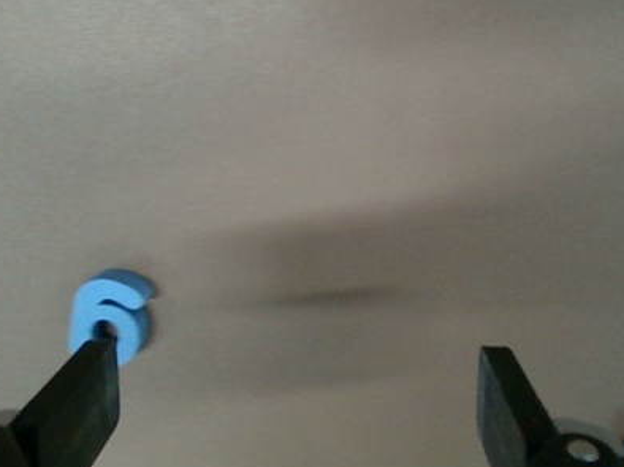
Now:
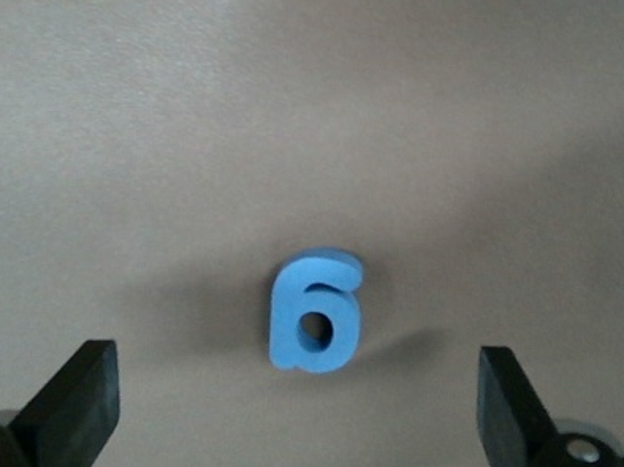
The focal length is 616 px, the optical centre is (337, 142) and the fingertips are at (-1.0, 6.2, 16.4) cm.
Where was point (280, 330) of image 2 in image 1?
[77, 330]
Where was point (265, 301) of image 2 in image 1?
[74, 303]
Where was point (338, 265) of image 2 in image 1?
[126, 288]
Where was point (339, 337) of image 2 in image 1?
[122, 342]
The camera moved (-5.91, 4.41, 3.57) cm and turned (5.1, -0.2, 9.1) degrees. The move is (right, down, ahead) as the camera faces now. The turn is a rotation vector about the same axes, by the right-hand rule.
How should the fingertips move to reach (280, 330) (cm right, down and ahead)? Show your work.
In image 1: (77, 330)
Lens distortion: small
With the camera's turn undone = (77, 330) rotated by (-5.1, 0.2, -9.1) degrees = (109, 432)
Disparity in x = 109 - 280 = -171 px
Pixels from centre = 109 - 337 = -228 px
Depth = (focal length × move right - pixels from centre × move ahead) / disparity = (616 × (-5.91) - (-228) × 3.57) / (-171) = (-3640.56 - (-813.96)) / (-171) = -2826.6 / (-171) = 16.5 cm
Right of the camera = (x - centre x) × depth / focal length = (280 - 337) × 16.5 / 616 = -1.5 cm
Down from the camera = (y - centre y) × depth / focal length = (330 - 142) × 16.5 / 616 = 5.0 cm
From the fingertips = (right, down, depth) - fingertips = (-1.5, 5.0, 16.5) - (-1.0, 6.2, 16.4) = (-0.5, -1.2, 0.1) cm
If I closed now, would that point be between the fingertips? maybe
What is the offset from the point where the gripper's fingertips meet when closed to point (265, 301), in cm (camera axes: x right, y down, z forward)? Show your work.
In image 1: (74, 303)
Lens distortion: small
With the camera's turn undone = (74, 303) rotated by (-5.1, 0.2, -9.1) degrees = (102, 404)
Disparity in x = 102 - 265 = -163 px
Pixels from centre = 102 - 337 = -235 px
Depth = (focal length × move right - pixels from centre × move ahead) / disparity = (616 × (-5.91) - (-235) × 3.57) / (-163) = (-3640.56 - (-838.95)) / (-163) = -2801.61 / (-163) = 17.2 cm
Right of the camera = (x - centre x) × depth / focal length = (265 - 337) × 17.2 / 616 = -2.0 cm
Down from the camera = (y - centre y) × depth / focal length = (301 - 142) × 17.2 / 616 = 4.4 cm
From the fingertips = (right, down, depth) - fingertips = (-2.0, 4.4, 17.2) - (-1.0, 6.2, 16.4) = (-1.0, -1.8, 0.8) cm
If I closed now, would that point be between the fingertips? maybe
